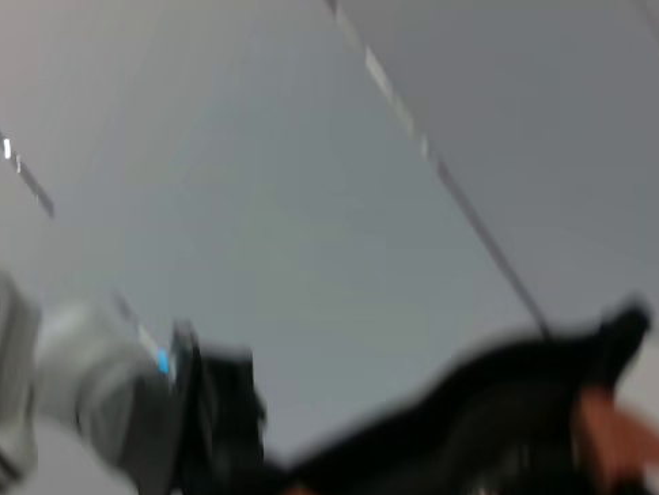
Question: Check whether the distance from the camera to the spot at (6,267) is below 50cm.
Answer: No

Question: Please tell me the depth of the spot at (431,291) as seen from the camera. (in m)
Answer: Approx. 0.986m

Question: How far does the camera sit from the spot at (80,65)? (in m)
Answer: Approx. 0.853m

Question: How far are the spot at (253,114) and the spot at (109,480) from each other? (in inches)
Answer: Approx. 16.6in

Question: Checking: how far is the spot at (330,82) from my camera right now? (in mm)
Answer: Approx. 943mm

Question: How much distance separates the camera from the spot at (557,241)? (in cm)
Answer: Approx. 89.3cm

